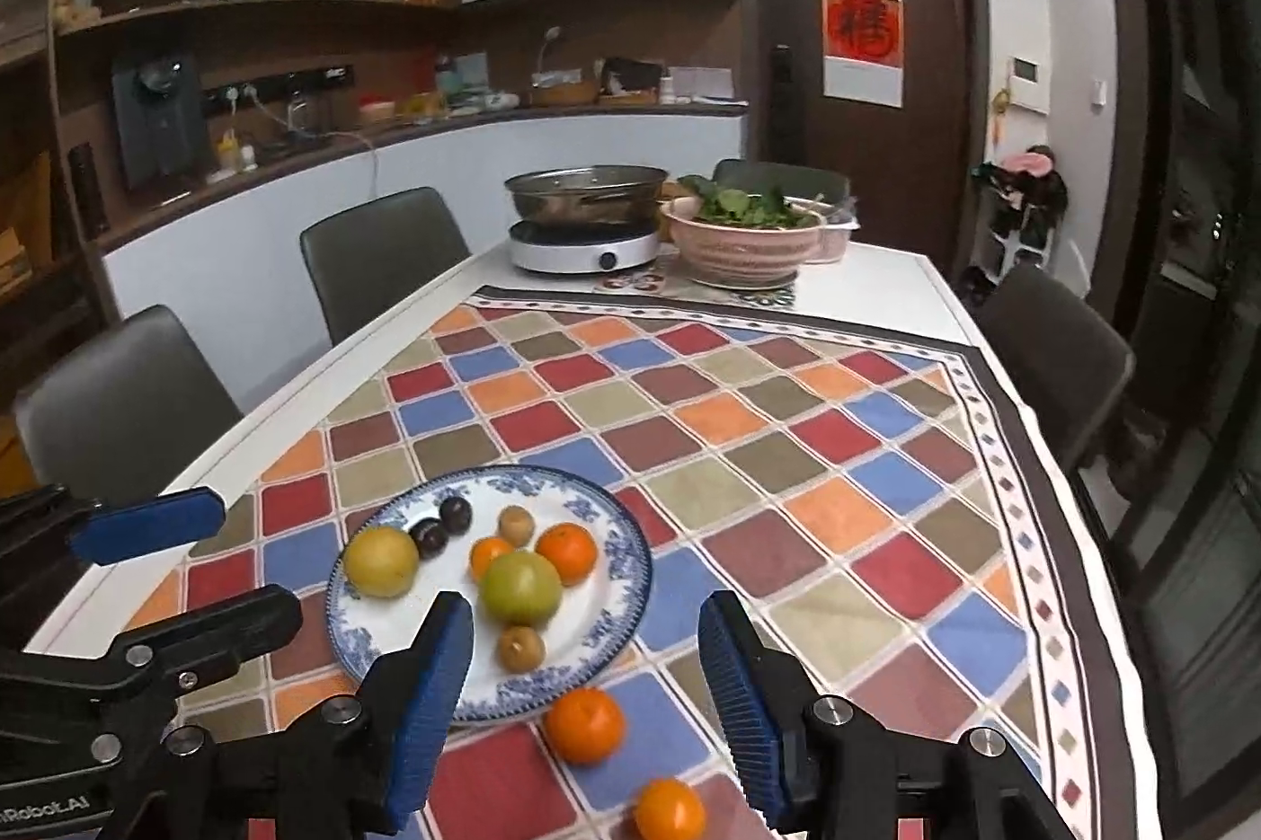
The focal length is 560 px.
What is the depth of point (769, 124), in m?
1.86
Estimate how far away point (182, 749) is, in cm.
6.0
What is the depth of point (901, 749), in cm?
6.9
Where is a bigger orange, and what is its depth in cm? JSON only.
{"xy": [584, 726], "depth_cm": 24.2}
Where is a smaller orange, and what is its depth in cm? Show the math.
Position in the image: (564, 543)
Edges: (550, 527), (589, 574)
Size in pixels = √((589 - 550)² + (574 - 527)²) = 61 px
Physical size ≈ 3.8 cm
Depth = focal length × physical size / size in pixels = 560 × 3.8 / 61 = 34.9 cm
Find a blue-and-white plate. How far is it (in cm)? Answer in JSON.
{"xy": [599, 613], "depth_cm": 32.4}
